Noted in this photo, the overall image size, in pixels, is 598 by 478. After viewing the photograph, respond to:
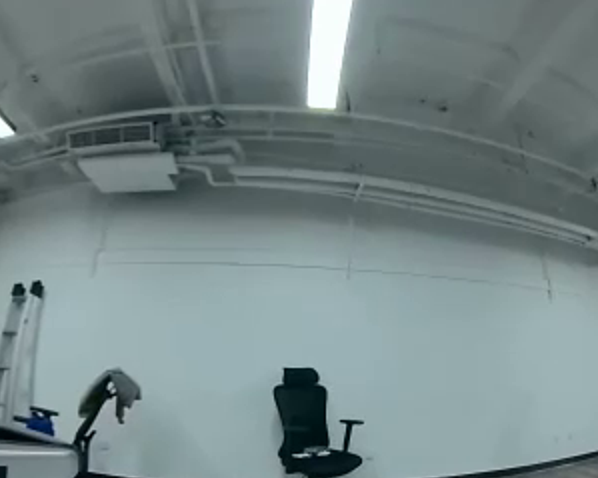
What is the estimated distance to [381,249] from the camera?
2901mm

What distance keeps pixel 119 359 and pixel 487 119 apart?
414.1cm

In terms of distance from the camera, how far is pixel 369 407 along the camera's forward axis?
7.454 ft

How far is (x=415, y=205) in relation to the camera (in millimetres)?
2710

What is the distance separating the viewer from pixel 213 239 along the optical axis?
2953 millimetres

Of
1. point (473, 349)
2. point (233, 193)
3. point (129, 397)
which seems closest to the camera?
point (129, 397)

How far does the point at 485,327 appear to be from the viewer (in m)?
2.551

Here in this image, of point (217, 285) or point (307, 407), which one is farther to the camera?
point (217, 285)

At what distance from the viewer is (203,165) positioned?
269.2 centimetres

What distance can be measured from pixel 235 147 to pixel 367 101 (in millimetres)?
1325

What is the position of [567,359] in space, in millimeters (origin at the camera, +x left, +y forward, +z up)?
(-2985, 2353, -1159)

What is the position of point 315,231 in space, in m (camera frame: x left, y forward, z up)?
(-0.149, 2.973, 0.078)

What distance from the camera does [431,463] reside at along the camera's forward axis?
2020 millimetres

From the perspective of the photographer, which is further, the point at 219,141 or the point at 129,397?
the point at 219,141

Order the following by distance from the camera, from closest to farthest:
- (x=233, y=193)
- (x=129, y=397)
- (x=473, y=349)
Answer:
(x=129, y=397), (x=473, y=349), (x=233, y=193)

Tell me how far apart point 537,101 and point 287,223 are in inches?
108.45

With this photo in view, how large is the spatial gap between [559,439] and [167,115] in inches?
198.33

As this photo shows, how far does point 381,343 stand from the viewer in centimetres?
250.9

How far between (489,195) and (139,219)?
3613mm

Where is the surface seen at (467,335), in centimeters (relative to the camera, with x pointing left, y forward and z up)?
(-162.2, 252.0, -86.9)

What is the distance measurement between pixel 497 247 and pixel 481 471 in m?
2.434

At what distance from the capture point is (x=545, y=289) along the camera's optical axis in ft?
8.938
